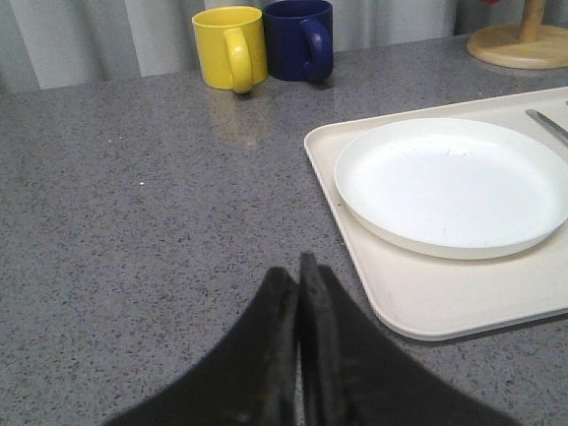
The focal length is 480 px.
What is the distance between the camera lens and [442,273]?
13.00 inches

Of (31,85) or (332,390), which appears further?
(31,85)

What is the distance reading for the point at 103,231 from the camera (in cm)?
40.0

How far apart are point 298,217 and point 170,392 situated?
1.071 ft

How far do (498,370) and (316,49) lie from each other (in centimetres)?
40.5

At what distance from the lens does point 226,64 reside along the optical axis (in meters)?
0.586

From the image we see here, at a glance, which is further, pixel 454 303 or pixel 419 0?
pixel 419 0

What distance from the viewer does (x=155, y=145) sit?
510 mm

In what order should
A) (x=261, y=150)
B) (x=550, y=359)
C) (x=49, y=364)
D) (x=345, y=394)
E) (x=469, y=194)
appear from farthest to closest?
(x=261, y=150) > (x=469, y=194) > (x=49, y=364) > (x=550, y=359) > (x=345, y=394)

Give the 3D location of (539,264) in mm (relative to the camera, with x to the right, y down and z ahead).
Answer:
(175, 35, 330)

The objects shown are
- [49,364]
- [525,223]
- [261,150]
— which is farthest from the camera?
[261,150]

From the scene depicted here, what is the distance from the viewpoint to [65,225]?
1.351 feet

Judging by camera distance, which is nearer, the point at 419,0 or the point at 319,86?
the point at 319,86

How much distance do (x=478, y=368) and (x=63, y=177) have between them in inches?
15.60

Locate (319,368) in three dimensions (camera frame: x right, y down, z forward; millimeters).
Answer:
(6, 28, 89)

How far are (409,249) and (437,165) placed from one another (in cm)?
11.8

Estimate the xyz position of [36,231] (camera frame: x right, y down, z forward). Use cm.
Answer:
(-20.3, 1.5, 40.8)

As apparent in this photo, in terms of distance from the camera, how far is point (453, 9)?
2.241 ft

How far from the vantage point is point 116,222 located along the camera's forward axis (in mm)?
408

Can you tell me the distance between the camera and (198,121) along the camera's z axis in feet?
1.801

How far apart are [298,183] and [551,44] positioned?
0.426 meters

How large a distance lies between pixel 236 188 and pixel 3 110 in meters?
0.373

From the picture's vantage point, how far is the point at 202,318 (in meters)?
0.320
